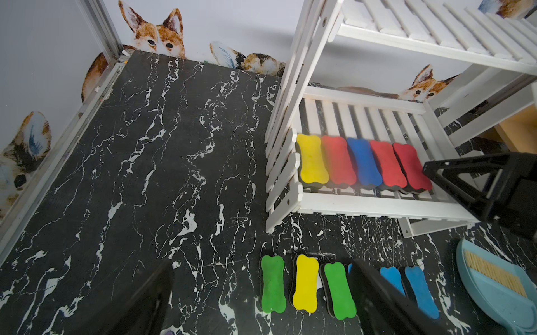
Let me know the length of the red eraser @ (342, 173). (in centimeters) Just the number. 6.8
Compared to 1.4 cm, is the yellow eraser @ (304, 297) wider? Yep.
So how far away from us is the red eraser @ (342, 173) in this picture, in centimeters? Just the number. 24.1
